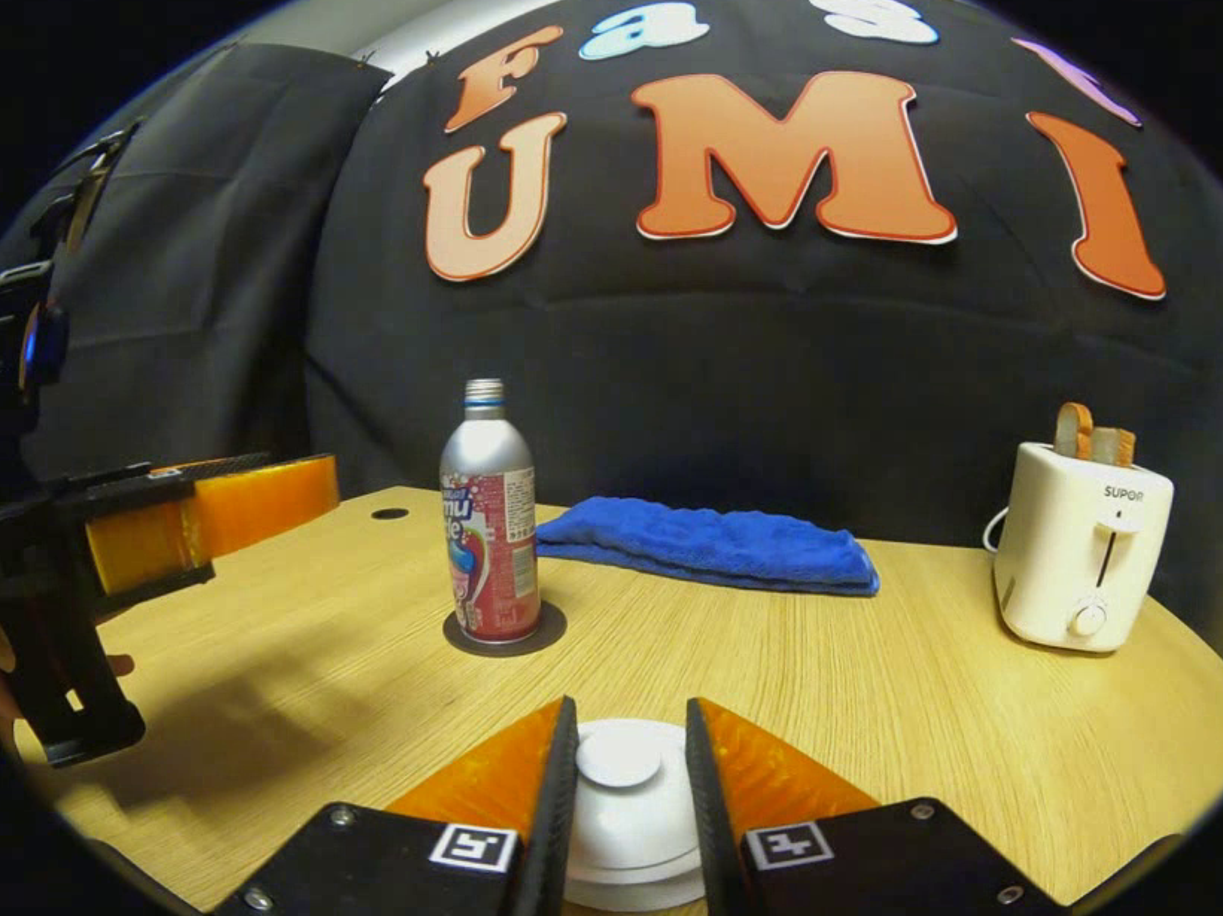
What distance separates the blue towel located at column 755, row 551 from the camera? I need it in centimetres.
The depth is 44.3cm.

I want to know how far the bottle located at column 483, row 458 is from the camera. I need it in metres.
Roughly 0.269m.

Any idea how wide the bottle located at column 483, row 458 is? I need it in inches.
2.2in wide.

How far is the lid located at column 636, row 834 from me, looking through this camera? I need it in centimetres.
I'd estimate 10.6cm.

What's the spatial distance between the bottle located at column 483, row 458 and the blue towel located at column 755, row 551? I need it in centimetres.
About 28.4cm, straight-line.

